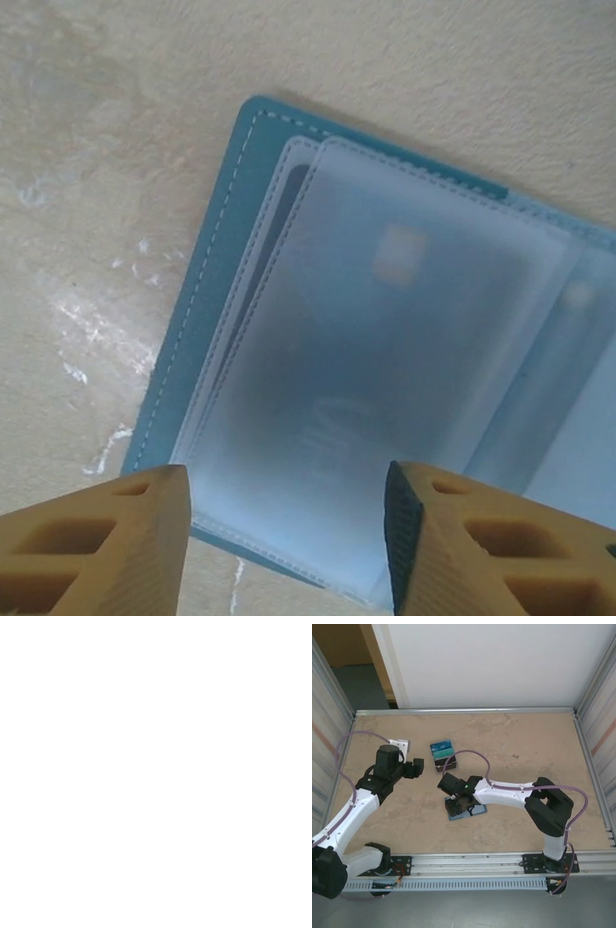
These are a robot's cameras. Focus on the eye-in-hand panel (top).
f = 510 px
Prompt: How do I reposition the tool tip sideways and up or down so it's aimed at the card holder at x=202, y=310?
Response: 2.1 cm to the left / 1.9 cm up

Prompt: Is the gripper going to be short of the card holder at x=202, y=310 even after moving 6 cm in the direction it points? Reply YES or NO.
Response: NO

